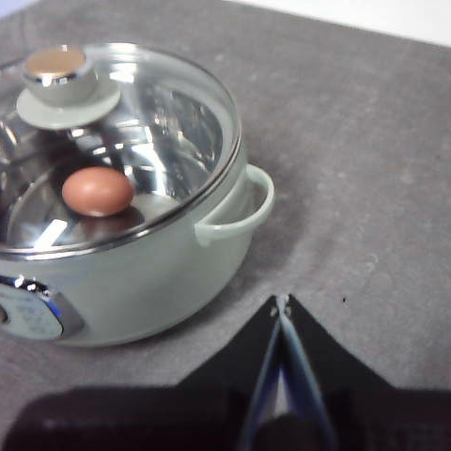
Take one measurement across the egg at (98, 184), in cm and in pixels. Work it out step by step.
Actual span ≈ 4.4 cm
Edges: (98, 166), (98, 217)
Span in the image = 217 - 166 = 51 px
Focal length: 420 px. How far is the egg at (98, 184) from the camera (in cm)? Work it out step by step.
Distance = focal length × actual span / span in the image = 420 × 4.4 / 51 = 36.2 cm
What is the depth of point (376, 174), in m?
0.492
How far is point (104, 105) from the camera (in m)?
0.295
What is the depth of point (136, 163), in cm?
43.2
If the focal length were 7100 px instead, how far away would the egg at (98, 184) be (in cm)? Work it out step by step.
Distance = focal length × actual span / span in the image = 7100 × 4.4 / 51 = 612.5 cm
